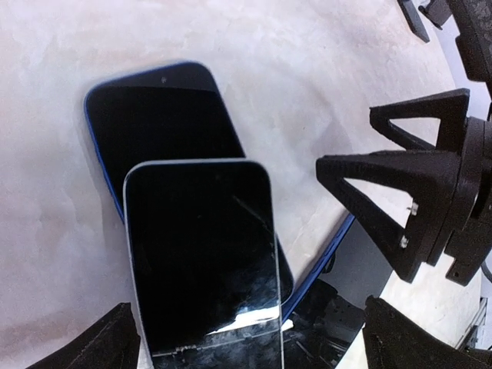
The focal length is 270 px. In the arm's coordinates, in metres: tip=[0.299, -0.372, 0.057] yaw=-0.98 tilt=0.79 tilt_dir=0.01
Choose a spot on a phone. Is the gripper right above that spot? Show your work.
Phone: at (198, 217)
Where the gripper would land: (219, 302)
Error right in the picture: about -0.010 m
Error up in the picture: about 0.041 m
Picture right, in the arm's axes = (cos(yaw), sin(yaw)) = (cos(-0.98), sin(-0.98)) = (0.557, -0.830)
Picture up, in the arm's axes = (-sin(yaw), cos(yaw)) = (0.830, 0.557)
Move = error right * picture right + error up * picture up = -0.010 * (0.557, -0.830) + 0.041 * (0.830, 0.557) = (0.028, 0.031) m
Target = tip + move = (0.299, -0.372) + (0.028, 0.031) = (0.327, -0.341) m
Length of the move = sqrt(0.028^2 + 0.031^2) = 0.042 m
Lined up (within 0.02 m)? 0.042 >= 0.02, so no
